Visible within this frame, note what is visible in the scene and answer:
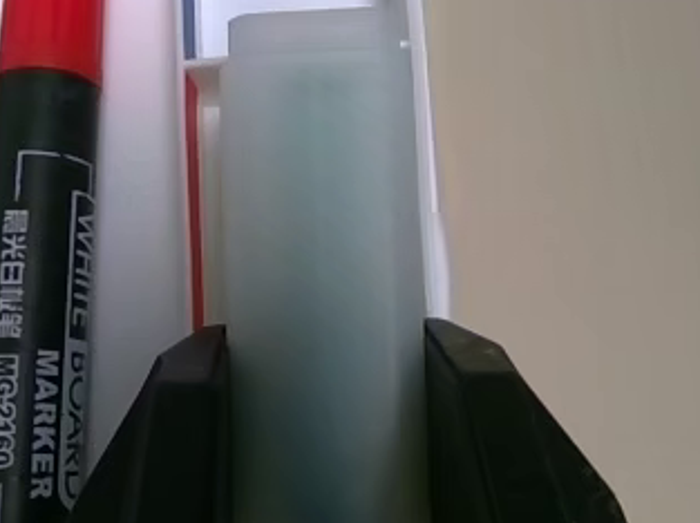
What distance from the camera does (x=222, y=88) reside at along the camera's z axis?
0.119 metres

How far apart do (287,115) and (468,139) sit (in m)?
0.048

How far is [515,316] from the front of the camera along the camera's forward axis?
0.481 feet

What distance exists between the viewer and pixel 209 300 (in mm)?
141

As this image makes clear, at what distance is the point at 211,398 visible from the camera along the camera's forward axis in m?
0.095

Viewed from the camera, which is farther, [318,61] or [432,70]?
[432,70]

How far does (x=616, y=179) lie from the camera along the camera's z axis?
0.152 m

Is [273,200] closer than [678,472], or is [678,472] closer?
[273,200]

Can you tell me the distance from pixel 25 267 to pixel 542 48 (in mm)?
94

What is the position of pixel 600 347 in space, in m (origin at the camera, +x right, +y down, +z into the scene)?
(0.040, 0.014, 0.145)

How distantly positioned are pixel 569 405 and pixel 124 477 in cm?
8.2

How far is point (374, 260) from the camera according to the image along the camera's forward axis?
0.111m

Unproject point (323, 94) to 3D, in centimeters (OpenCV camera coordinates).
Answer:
(-0.4, -2.1, 11.6)

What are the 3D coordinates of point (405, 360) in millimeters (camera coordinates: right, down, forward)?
(7, 12, 110)

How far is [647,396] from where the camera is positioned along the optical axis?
0.143 metres

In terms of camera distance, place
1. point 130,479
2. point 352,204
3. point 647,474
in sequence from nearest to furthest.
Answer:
point 130,479, point 352,204, point 647,474

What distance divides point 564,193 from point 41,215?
85 millimetres

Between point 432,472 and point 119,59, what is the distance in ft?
0.302

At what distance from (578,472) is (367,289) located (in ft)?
0.114

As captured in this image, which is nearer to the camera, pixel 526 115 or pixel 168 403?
pixel 168 403

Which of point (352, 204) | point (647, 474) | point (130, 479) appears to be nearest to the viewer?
point (130, 479)

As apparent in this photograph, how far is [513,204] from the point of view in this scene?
0.151 m

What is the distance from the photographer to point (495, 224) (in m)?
0.150
